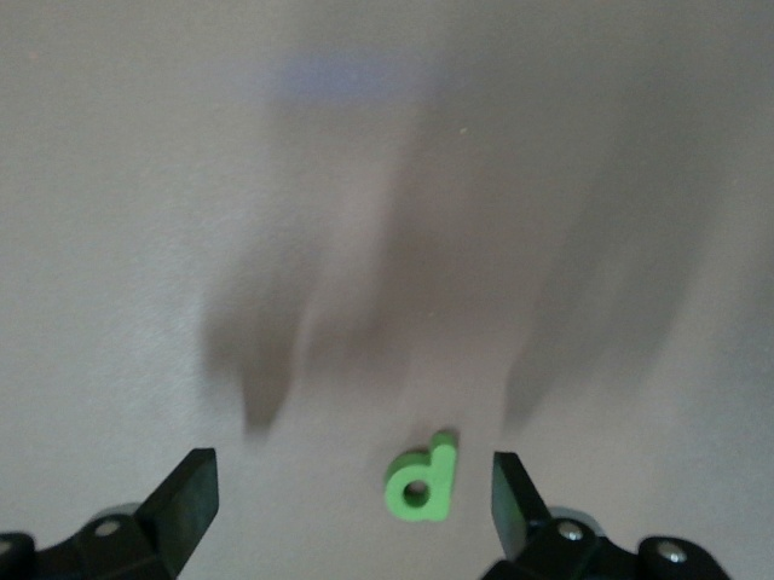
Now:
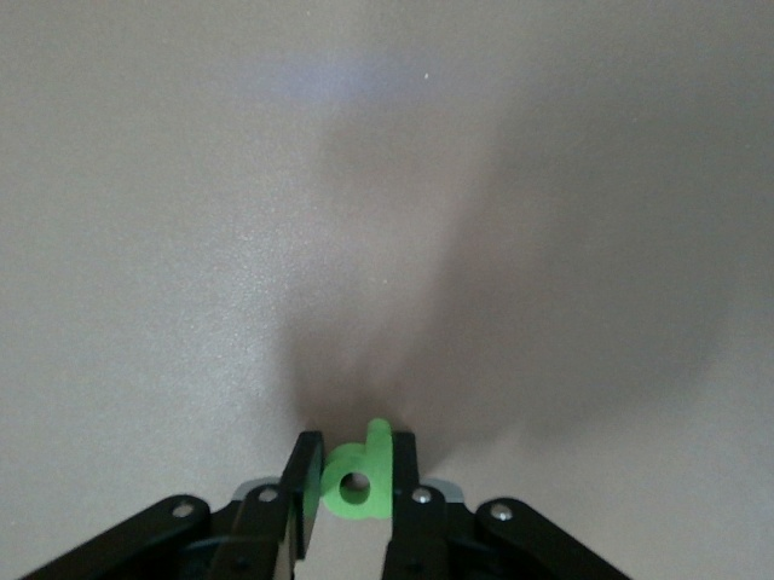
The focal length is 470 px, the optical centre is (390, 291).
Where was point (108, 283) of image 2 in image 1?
[167, 332]
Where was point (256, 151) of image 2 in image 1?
[308, 202]
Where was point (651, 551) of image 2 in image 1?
[662, 522]
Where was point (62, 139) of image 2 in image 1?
[114, 199]
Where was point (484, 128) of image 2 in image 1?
[516, 173]
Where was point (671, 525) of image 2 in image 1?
[679, 499]
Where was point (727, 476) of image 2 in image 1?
[723, 455]
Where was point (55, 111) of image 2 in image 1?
[106, 173]
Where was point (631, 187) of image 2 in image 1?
[643, 219]
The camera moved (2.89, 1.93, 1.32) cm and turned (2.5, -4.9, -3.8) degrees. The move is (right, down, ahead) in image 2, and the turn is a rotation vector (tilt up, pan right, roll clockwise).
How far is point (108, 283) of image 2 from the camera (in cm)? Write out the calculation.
Match in image 1: (167, 332)
Lens distortion: small
Corrected for the turn = (167, 332) rotated by (-2.5, 4.9, 3.8) degrees = (211, 338)
Disparity in x = 211 - 108 = 103 px
Pixels from centre = 211 - 390 = -179 px
Depth = (focal length * move right - pixels from centre * move ahead) / disparity = (470 * 2.89 - (-179) * 1.32) / 103 = (1358.3 - (-236.28)) / 103 = 1594.58 / 103 = 15.5 cm
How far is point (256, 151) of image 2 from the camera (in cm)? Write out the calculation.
Match in image 1: (308, 202)
Lens distortion: small
Corrected for the turn = (308, 202) rotated by (-2.5, 4.9, 3.8) degrees = (355, 220)
Disparity in x = 355 - 256 = 99 px
Pixels from centre = 355 - 390 = -35 px
Depth = (focal length * move right - pixels from centre * move ahead) / disparity = (470 * 2.89 - (-35) * 1.32) / 99 = (1358.3 - (-46.2)) / 99 = 1404.5 / 99 = 14.2 cm
